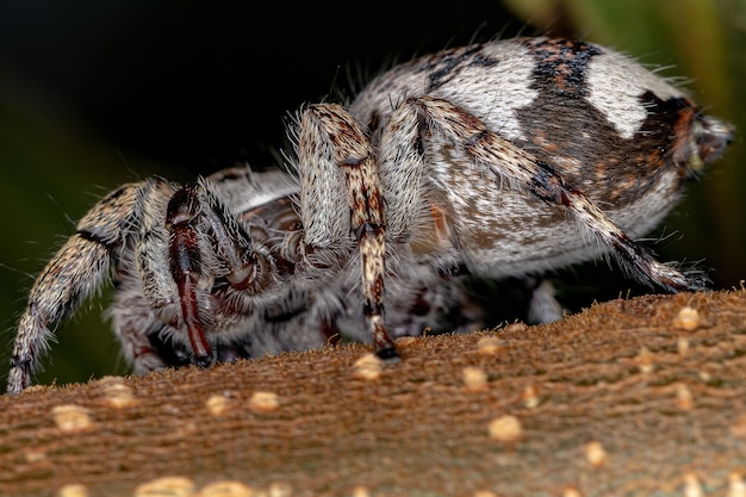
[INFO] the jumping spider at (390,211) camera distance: 2.4 cm
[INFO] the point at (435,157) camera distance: 2.4 cm
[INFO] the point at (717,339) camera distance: 1.8 cm
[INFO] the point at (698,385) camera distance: 1.8 cm
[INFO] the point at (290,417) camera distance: 1.8 cm
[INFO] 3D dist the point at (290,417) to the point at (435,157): 0.7 cm
